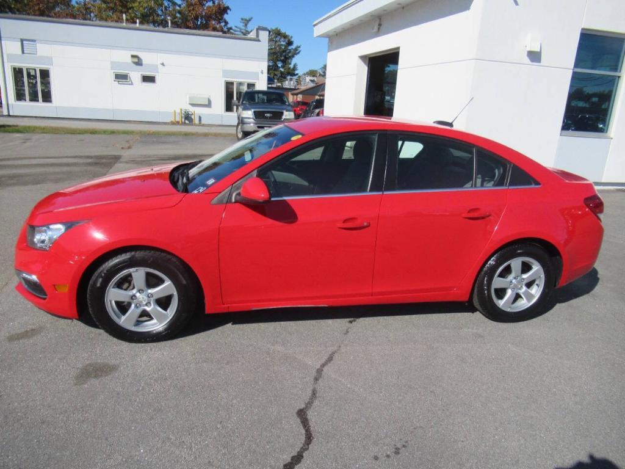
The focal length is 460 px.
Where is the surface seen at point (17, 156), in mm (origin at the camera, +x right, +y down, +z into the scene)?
(-7616, -2024, 11805)

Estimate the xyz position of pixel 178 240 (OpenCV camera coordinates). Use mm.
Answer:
(-923, 40, 3150)

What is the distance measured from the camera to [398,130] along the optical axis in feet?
11.9

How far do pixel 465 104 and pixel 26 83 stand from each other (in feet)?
89.3

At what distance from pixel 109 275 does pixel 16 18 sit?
28887mm

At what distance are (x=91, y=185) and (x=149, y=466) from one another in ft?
7.77

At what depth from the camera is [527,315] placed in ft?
13.1

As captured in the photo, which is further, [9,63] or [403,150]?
[9,63]

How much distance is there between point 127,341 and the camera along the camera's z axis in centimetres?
334

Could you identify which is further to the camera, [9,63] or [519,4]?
[9,63]

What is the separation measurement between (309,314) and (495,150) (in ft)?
6.83

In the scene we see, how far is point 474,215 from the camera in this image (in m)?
3.61

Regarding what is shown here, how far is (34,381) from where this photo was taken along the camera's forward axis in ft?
9.42

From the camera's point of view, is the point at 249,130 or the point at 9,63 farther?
the point at 9,63

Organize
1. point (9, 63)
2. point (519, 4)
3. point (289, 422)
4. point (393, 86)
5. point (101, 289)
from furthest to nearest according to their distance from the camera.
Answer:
point (9, 63) → point (393, 86) → point (519, 4) → point (101, 289) → point (289, 422)

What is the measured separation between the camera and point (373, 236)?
3434 millimetres

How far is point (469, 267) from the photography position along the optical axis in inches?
147

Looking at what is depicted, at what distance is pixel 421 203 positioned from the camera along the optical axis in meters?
3.52

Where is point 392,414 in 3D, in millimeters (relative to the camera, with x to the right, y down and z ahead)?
(480, 1082, 2754)

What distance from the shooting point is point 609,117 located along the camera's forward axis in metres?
9.96

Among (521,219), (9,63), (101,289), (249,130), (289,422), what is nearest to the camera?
(289,422)

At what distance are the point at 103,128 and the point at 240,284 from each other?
69.5 ft

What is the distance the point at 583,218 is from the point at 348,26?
10.7 m
